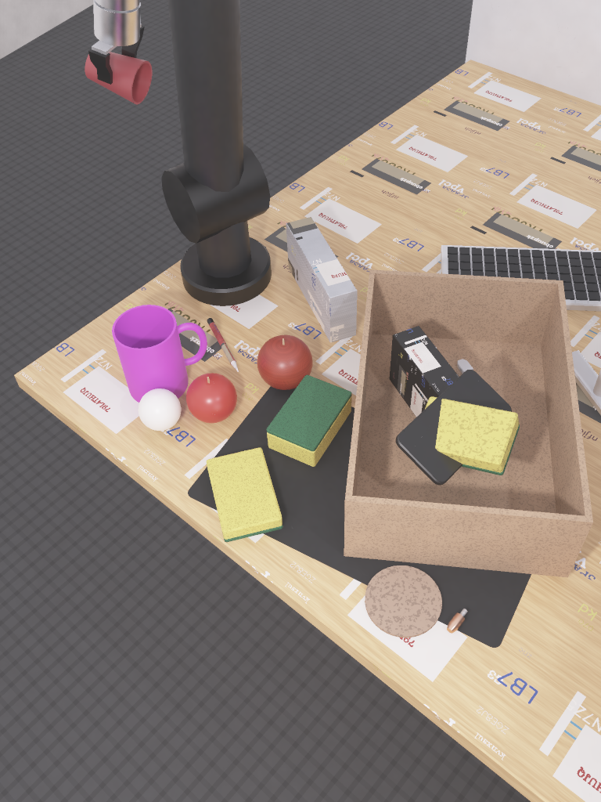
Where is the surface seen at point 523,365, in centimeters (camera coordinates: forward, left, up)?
(114.0, -31.7, 5.1)

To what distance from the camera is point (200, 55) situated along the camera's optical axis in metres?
0.942

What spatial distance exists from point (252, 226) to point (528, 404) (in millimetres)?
569

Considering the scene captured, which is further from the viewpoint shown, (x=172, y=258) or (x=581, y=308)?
(x=172, y=258)

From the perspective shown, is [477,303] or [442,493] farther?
[477,303]

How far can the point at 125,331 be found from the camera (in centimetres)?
109.5

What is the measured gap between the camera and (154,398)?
1.053 m

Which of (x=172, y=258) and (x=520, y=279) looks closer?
(x=520, y=279)

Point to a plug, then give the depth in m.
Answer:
(456, 621), 0.885 m

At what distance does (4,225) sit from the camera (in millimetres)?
2919

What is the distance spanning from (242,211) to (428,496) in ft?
1.579

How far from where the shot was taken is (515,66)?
1.656m

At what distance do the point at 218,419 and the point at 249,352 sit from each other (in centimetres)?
15.1

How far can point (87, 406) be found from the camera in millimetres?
1122

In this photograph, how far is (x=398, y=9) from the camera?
3.941 m

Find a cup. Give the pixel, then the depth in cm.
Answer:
(125, 77), 124.2 cm

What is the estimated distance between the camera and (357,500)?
0.864 m

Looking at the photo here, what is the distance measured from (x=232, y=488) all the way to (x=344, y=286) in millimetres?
337

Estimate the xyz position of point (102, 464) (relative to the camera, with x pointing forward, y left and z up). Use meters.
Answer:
(2.209, 0.547, -0.174)
